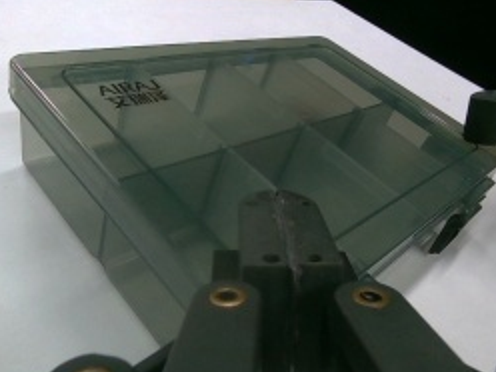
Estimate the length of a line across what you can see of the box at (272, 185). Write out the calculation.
Actual size ~ 19.7 cm
Endpoints: (52, 200), (493, 171)
Size in the image = sqrt((493 - 52)**2 + (200 - 171)**2) = 442 px
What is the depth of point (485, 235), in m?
0.247
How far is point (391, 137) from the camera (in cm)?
21.3
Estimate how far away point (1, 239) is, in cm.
15.0
